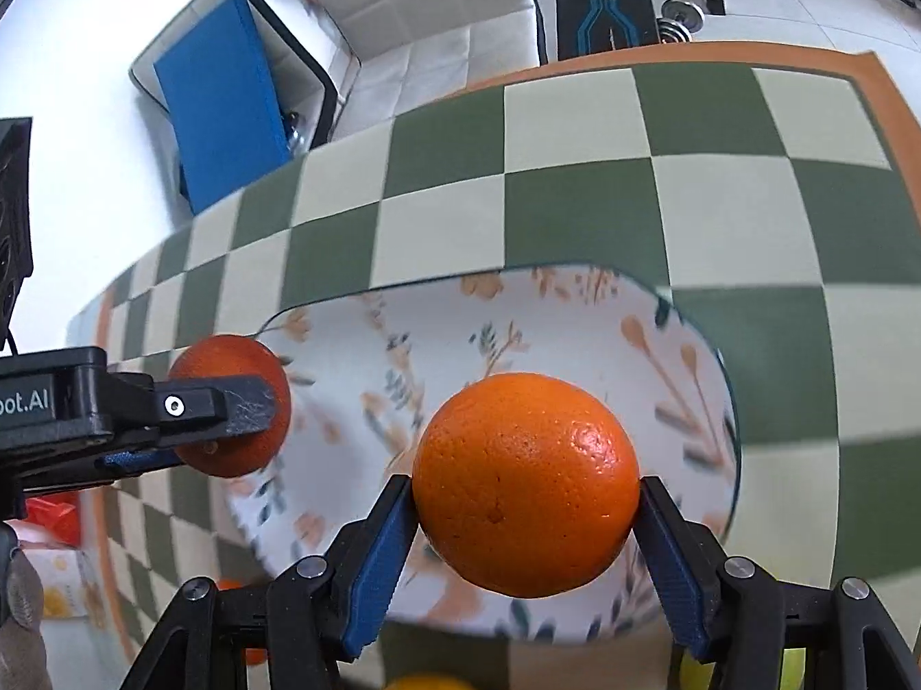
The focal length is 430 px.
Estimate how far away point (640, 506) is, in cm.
10.3
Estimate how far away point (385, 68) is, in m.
0.661
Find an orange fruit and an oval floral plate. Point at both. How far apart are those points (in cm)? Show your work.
Orange fruit: at (524, 470), depth ≈ 9.3 cm
Oval floral plate: at (372, 362), depth ≈ 20.4 cm
Gap in the image plane ≈ 8.1 cm
Depth gap = 20.4 − 9.3 = 11.1 cm
Straight-line distance = √(gap in the image plane² + depth gap²) = √(8.1² + 11.1²) = 13.7 cm
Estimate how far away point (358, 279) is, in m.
0.226
